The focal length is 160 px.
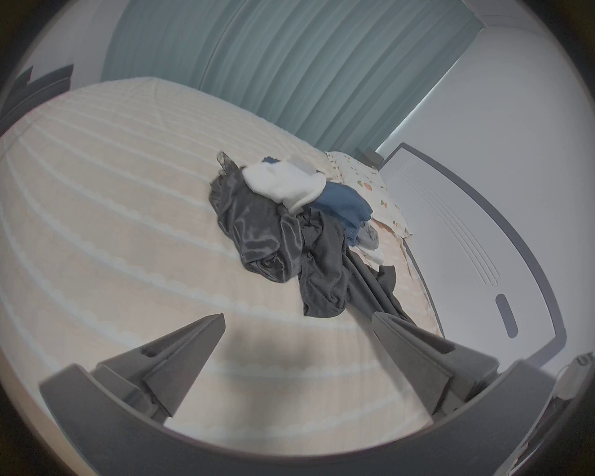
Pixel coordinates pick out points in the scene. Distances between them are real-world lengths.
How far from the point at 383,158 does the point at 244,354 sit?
1508 mm

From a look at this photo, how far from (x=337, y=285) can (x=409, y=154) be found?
113.6cm

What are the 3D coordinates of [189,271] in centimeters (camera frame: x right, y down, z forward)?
(-14.1, 4.4, 18.5)

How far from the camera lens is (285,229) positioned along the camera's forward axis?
0.266 metres

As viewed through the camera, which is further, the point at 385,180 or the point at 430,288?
the point at 385,180

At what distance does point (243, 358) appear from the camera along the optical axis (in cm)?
15.6

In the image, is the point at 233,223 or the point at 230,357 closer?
the point at 230,357

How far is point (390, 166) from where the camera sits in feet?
3.351

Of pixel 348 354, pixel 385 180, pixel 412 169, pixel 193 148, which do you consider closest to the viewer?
pixel 348 354

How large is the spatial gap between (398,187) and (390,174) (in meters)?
0.172

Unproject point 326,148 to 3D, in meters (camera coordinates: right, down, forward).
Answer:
(0.290, -0.861, 1.418)

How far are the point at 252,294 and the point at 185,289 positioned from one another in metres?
0.090

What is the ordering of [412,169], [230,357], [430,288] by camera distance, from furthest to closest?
1. [412,169]
2. [430,288]
3. [230,357]

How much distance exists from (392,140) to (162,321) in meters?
1.712

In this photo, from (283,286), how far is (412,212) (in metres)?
0.841

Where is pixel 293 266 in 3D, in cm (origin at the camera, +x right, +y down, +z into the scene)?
(-0.5, 4.8, 25.8)

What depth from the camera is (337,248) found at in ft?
0.983

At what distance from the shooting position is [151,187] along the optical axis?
0.701 feet

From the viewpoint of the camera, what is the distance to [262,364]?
0.161 metres

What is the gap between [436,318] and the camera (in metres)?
0.452

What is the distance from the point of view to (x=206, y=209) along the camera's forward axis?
25.8 cm

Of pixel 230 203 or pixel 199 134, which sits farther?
pixel 199 134

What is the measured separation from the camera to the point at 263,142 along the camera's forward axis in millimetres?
607
